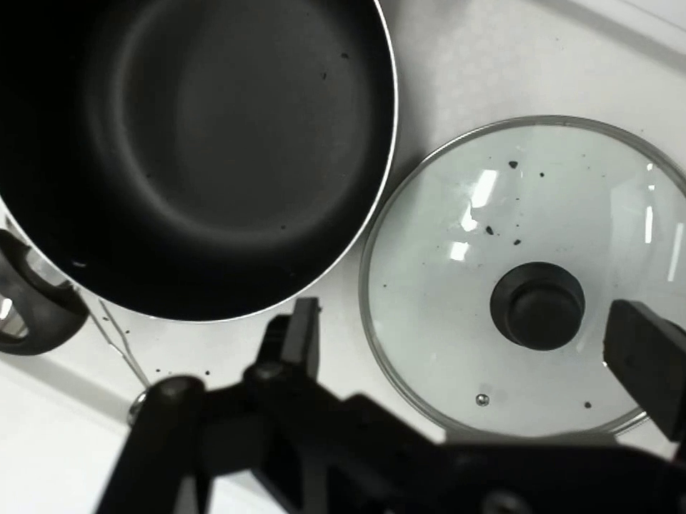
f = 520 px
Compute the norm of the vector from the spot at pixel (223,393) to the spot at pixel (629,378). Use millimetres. Around 112 millimetres.
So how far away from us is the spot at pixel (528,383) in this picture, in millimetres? It's about 399 millimetres away.
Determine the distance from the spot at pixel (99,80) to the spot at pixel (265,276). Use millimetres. approx 196 millimetres
